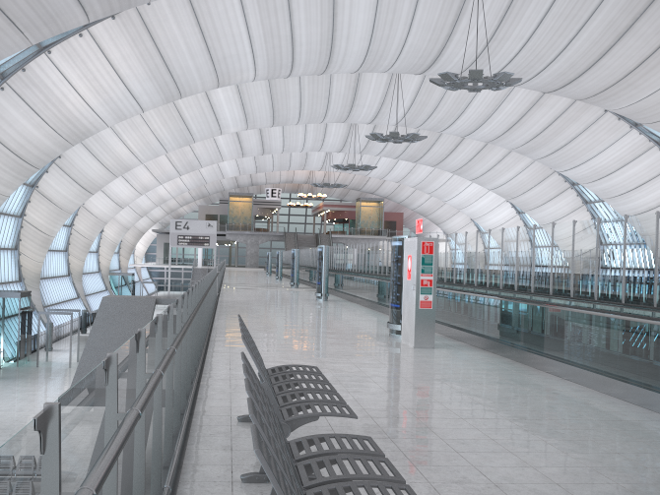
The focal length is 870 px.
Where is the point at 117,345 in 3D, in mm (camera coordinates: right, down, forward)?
(-5992, 2781, 24565)

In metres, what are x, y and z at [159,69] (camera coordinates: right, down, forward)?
(-8.18, -8.53, 41.74)

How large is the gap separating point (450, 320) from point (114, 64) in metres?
28.2

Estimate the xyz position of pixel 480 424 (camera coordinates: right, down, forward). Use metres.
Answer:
(1.31, 1.55, 7.63)

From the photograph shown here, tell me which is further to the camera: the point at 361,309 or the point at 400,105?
the point at 400,105

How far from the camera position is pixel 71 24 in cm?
2821

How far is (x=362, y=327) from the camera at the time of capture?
18.4 m

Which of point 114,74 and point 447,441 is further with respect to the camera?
point 114,74

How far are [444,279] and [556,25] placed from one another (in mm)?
23072

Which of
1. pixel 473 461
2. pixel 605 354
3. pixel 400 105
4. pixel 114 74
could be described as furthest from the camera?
pixel 400 105

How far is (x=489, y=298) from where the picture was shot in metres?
14.5

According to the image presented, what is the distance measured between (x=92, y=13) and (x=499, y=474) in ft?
83.3

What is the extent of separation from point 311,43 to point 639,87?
17392 millimetres

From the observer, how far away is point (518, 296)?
1685 centimetres

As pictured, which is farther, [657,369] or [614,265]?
[614,265]

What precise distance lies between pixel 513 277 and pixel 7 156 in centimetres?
3113

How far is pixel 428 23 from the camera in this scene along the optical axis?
42.0 meters

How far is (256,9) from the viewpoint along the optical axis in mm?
39697

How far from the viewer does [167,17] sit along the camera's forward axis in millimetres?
38899

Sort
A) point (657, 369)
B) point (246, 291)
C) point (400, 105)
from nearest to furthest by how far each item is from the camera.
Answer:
point (657, 369), point (246, 291), point (400, 105)

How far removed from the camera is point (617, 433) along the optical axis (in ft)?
24.4

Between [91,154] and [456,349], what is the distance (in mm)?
48820

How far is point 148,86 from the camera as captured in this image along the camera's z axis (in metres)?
42.7
